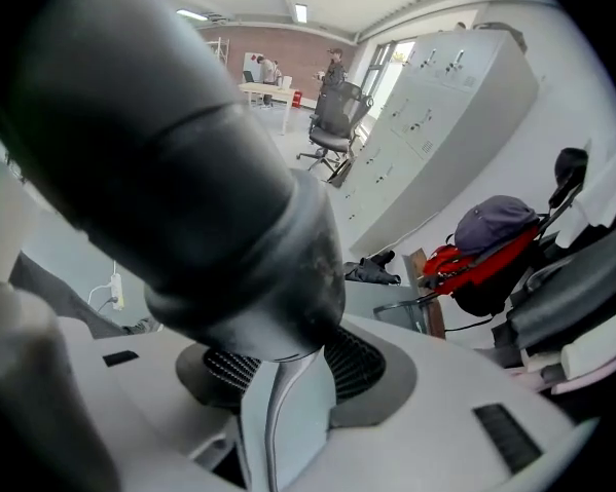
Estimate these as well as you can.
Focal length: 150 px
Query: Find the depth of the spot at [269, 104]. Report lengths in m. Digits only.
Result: 3.609
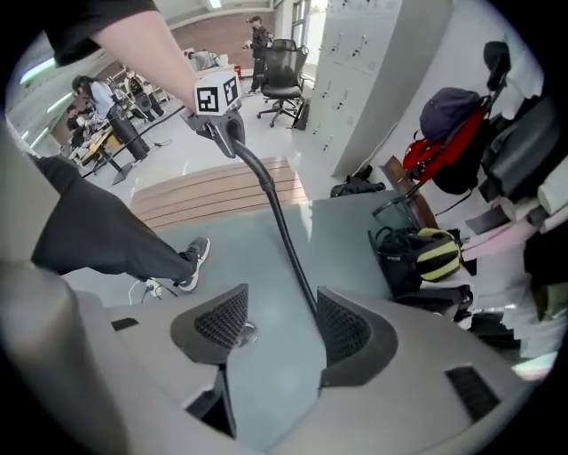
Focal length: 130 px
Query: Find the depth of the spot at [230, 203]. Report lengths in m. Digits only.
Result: 0.957
